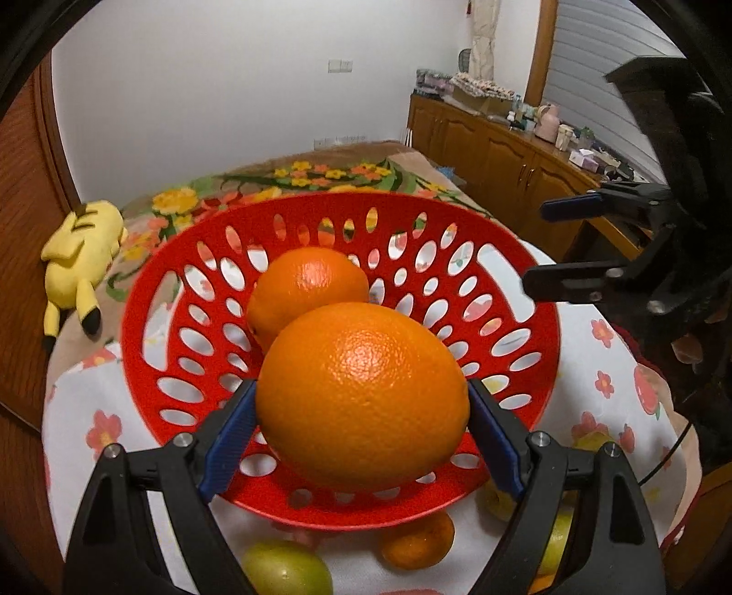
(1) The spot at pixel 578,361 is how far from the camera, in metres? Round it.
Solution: approximately 0.23 metres
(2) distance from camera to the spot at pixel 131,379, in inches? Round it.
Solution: approximately 4 inches
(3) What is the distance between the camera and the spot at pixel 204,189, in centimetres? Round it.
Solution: approximately 92 centimetres
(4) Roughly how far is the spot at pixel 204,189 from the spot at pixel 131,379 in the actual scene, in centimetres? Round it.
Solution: approximately 110 centimetres
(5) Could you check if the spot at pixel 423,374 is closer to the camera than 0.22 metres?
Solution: yes
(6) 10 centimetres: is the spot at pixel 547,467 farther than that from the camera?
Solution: no
